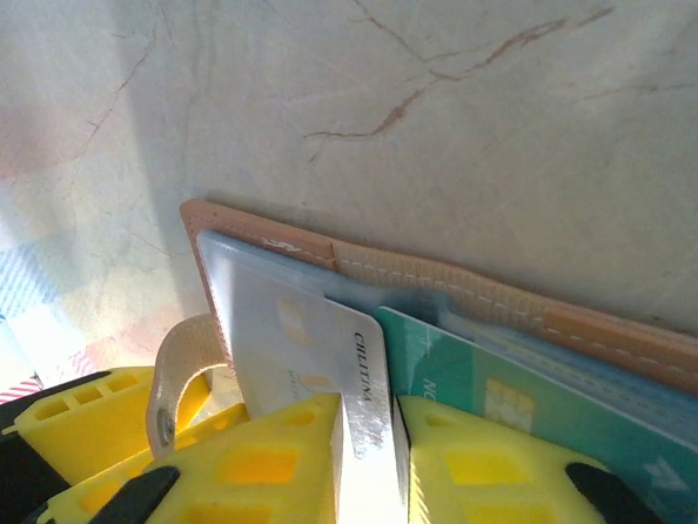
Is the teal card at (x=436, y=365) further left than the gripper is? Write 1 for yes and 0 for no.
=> 0
